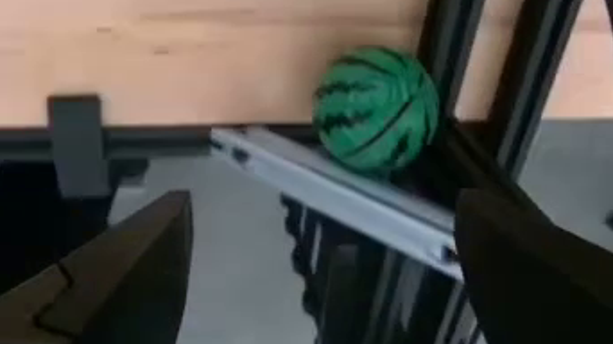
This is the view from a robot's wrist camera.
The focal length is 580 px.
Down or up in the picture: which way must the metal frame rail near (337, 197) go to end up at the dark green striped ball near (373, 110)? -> up
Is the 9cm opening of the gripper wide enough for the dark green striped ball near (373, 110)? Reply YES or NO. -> YES
